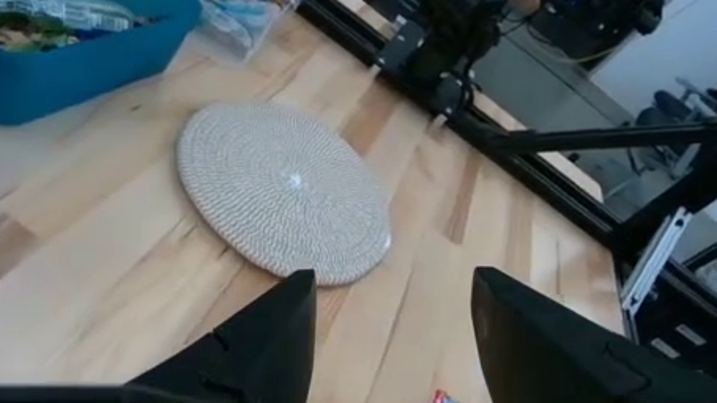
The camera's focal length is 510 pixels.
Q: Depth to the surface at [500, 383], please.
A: 9.0 cm
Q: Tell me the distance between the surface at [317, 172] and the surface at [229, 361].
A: 40.4 cm
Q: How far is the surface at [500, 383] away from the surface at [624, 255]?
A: 70.6 cm
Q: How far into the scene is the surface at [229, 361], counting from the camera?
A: 6.5 cm
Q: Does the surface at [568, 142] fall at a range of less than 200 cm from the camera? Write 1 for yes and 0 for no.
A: 1
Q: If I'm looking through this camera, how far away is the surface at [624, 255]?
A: 70.6 cm
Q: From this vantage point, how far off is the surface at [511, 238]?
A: 58.8 cm
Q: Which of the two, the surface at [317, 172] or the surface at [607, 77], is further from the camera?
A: the surface at [607, 77]
